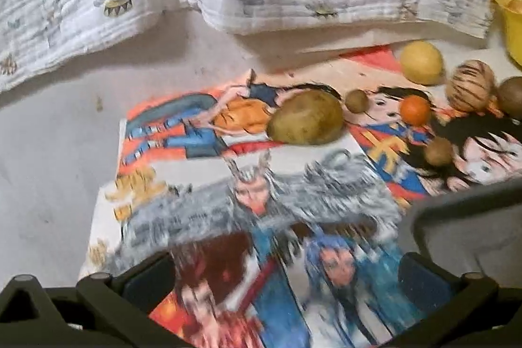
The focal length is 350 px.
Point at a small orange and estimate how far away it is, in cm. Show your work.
Position in the image: (413, 109)
Opposite edges: (415, 95), (415, 126)
Apparent span = 126 - 95 = 31 px
True span: about 3.2 cm
Distance from the camera = focal length * true span / apparent span = 350 * 3.2 / 31 = 36.1 cm
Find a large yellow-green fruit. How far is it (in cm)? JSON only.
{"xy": [421, 62], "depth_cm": 39.7}
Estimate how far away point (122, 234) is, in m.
0.25
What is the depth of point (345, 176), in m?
0.30
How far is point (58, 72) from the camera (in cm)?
37.6
